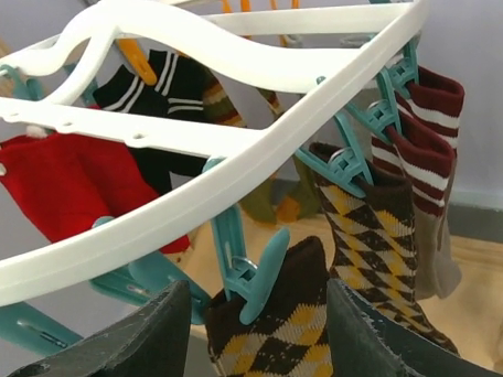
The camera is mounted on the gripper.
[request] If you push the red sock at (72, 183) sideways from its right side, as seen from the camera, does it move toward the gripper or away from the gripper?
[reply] away from the gripper
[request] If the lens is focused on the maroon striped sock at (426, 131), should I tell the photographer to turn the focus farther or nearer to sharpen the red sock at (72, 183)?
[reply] farther
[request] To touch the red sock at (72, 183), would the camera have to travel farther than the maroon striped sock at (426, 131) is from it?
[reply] yes
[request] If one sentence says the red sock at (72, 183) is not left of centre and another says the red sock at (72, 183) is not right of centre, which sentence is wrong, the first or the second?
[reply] the first
